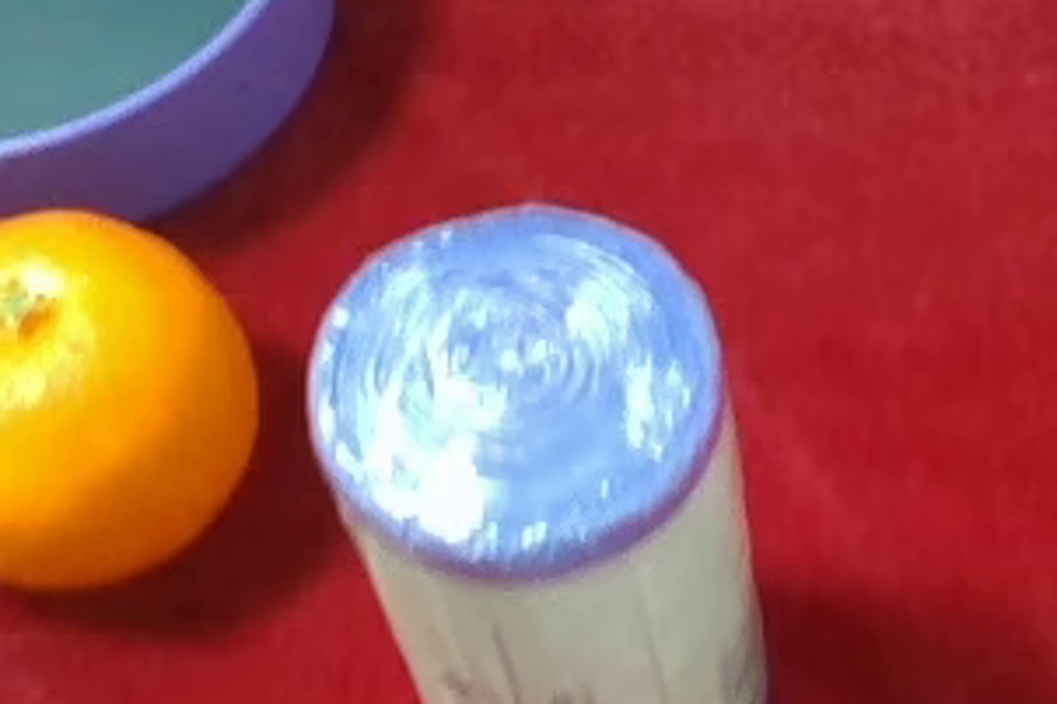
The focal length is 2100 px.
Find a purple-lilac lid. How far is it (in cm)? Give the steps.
Pixel: (516, 369)
Endpoints: (317, 443), (715, 344)
Size in the image = √((715 − 317)² + (443 − 344)²) = 410 px
Physical size ≈ 6.0 cm
Depth = focal length × physical size ÷ size in the image = 2100 × 6.0 ÷ 410 = 30.7 cm
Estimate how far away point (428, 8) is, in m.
0.51
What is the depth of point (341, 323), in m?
0.32
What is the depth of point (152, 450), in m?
0.40
